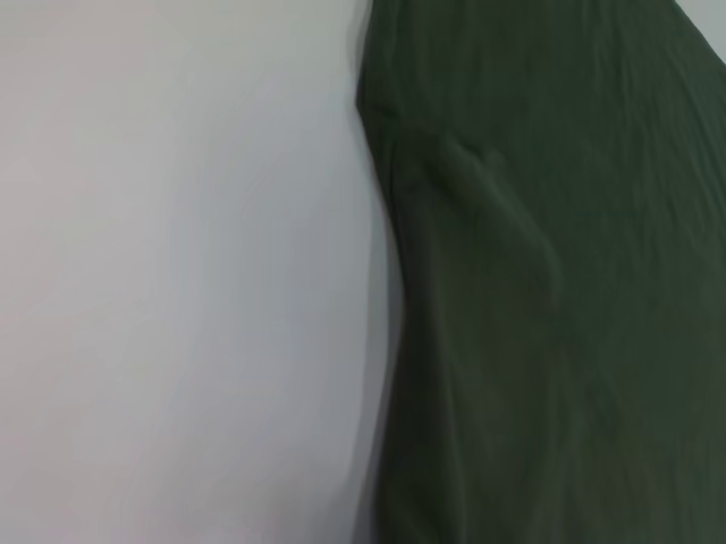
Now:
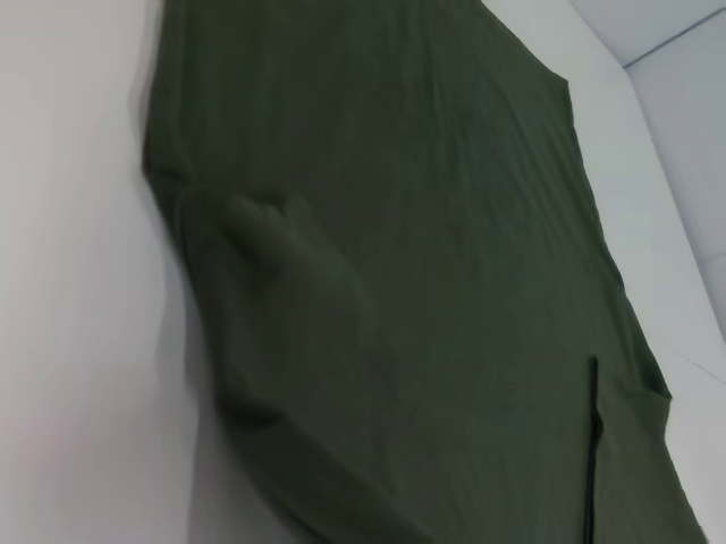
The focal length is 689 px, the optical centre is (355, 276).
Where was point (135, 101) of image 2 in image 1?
[353, 39]
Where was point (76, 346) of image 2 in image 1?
[297, 259]
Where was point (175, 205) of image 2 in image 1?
[385, 142]
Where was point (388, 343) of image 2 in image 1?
[572, 315]
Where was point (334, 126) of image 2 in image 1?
[526, 90]
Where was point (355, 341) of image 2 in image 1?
[542, 306]
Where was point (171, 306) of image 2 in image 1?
[377, 238]
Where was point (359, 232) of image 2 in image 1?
[546, 199]
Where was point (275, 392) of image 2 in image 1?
[469, 338]
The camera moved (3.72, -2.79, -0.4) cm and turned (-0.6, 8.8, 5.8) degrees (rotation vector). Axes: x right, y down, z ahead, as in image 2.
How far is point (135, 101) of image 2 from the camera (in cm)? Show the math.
Same point in image 1: (353, 39)
Lens distortion: small
Without the rotation = (353, 39) rotated by (0.6, -8.8, -5.8) degrees = (221, 34)
Shift in x = 221 - 135 = 86 px
Pixels from centre = 221 - 355 = -134 px
Depth = (focal length × move right - pixels from centre × move ahead) / shift = (689 × 3.72 - (-134) × (-0.4)) / 86 = (2563.08 - 53.6) / 86 = 2509.48 / 86 = 29.2 cm
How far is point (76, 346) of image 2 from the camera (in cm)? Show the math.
Same point in image 1: (297, 259)
Lens distortion: small
Without the rotation = (297, 259) rotated by (0.6, -8.8, -5.8) degrees = (186, 263)
Shift in x = 186 - 76 = 110 px
Pixels from centre = 186 - 355 = -169 px
Depth = (focal length × move right - pixels from centre × move ahead) / shift = (689 × 3.72 - (-169) × (-0.4)) / 110 = (2563.08 - 67.6) / 110 = 2495.48 / 110 = 22.7 cm
